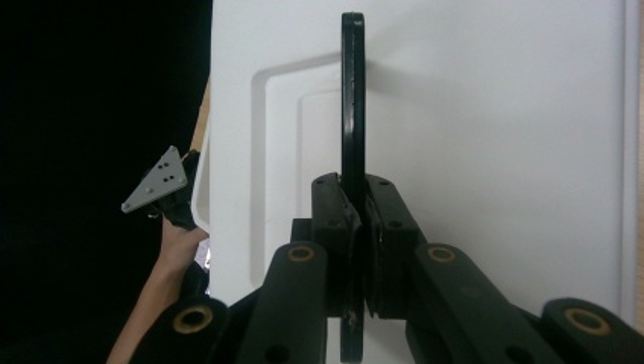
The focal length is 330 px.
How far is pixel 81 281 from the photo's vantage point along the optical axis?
3.457 ft

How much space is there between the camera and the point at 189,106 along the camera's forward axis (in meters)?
1.147

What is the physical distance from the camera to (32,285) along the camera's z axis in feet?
3.183

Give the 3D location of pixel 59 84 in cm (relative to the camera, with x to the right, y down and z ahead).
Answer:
(-72.5, -27.1, 90.8)

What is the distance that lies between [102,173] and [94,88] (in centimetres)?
25.6

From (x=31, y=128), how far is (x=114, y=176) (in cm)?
24.1

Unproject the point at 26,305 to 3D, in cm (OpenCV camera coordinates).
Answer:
(-87.3, 36.8, 97.3)

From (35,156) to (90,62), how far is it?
0.994 ft

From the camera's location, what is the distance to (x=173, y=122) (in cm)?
112.2

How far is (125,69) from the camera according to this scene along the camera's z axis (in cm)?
99.5

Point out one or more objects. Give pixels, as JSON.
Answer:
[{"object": "thin handle", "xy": [351, 97]}, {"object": "lid", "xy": [486, 152]}]

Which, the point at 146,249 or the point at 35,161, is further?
the point at 146,249

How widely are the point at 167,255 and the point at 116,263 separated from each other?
2.749 feet

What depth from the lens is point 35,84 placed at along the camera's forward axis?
876mm

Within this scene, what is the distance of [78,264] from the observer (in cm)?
103.6

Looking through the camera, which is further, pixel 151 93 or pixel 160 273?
pixel 151 93

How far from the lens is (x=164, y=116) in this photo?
1.098 meters

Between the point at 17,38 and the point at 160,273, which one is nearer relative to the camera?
the point at 160,273
